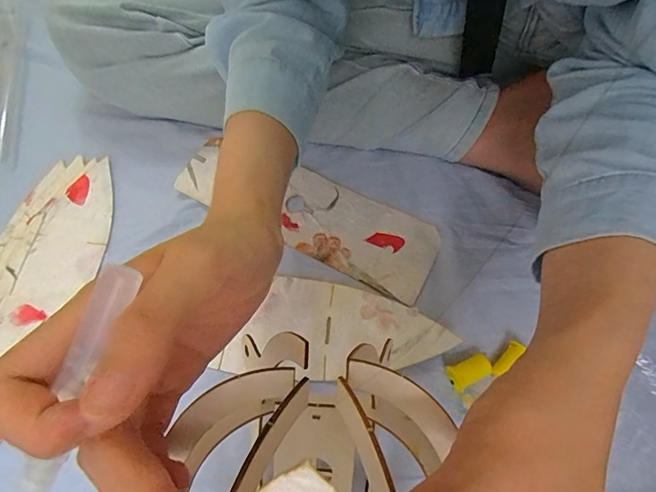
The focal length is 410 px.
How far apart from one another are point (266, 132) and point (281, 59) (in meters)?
0.063

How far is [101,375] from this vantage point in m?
0.130

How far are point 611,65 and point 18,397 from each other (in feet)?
1.209

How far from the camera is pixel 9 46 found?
0.476 metres

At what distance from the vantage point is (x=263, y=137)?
24.9cm

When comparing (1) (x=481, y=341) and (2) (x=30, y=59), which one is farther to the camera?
(2) (x=30, y=59)

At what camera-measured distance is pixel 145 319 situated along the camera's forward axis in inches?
5.39

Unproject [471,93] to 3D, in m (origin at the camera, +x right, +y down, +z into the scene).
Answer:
(0.143, -0.152, 0.412)

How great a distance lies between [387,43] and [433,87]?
65mm

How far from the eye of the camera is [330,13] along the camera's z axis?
0.334 meters

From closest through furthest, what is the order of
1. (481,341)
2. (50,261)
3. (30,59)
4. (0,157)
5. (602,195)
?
(602,195) < (481,341) < (50,261) < (0,157) < (30,59)

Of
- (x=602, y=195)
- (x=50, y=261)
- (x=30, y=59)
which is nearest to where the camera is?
(x=602, y=195)

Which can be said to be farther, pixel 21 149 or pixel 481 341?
pixel 21 149

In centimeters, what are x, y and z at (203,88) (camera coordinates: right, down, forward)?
(-11.5, -14.6, 38.2)

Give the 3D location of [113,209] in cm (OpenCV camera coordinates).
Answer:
(-21.1, -3.6, 40.7)

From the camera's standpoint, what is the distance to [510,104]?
40.8cm

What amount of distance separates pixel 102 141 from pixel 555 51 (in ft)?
1.559

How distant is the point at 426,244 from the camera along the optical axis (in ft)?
1.238

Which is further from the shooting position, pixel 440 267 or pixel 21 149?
pixel 21 149

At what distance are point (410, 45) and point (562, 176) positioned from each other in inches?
9.17

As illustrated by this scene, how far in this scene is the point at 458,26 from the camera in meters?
0.409

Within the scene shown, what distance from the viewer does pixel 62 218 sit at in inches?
15.82

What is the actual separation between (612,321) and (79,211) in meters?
0.434
